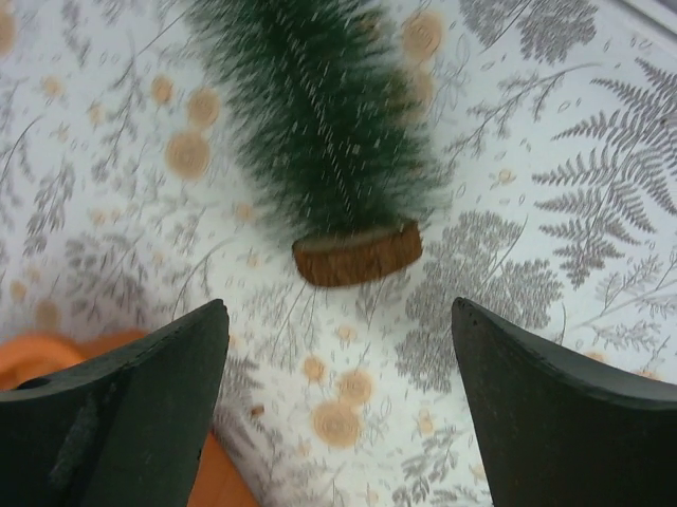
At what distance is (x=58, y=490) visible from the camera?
0.213ft

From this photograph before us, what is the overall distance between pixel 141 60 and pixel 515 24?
0.288 m

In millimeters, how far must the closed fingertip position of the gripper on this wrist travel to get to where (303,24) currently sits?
189

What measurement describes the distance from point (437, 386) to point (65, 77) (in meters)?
0.410

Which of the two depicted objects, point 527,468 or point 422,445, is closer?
point 527,468

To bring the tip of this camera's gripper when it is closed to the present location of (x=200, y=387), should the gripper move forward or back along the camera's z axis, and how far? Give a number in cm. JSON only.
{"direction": "back", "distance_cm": 2.9}

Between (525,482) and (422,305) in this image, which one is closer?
(525,482)

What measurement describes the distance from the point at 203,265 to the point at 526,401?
0.317 m

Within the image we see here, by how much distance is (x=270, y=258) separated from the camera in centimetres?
34.7

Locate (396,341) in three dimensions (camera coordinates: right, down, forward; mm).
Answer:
(44, 69, 340)

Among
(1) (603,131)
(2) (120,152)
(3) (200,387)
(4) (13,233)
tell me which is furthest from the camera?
(4) (13,233)

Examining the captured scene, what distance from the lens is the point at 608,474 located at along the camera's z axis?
64 millimetres

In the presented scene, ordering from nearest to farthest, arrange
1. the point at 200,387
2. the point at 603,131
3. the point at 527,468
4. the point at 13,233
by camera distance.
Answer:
the point at 527,468 < the point at 200,387 < the point at 603,131 < the point at 13,233

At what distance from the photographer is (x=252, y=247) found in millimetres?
348

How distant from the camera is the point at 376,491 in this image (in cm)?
37.3

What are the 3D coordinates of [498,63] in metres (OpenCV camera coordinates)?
(0.108, -0.135, 0.285)

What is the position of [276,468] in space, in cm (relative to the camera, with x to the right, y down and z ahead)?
(-6.2, 19.9, 38.8)

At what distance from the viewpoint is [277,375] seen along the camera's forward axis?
36.8 centimetres

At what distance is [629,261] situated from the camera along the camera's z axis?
0.294m

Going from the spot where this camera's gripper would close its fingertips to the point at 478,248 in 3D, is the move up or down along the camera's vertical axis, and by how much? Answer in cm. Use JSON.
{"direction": "up", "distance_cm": 2.6}

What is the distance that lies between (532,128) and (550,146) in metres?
0.018

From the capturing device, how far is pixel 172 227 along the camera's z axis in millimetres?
359

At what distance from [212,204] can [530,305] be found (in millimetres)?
268

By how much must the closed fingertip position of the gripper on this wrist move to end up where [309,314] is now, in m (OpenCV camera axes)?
(-0.026, 0.028, 0.201)

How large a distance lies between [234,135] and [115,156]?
11.3 centimetres

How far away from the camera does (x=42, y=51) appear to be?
35.0 centimetres
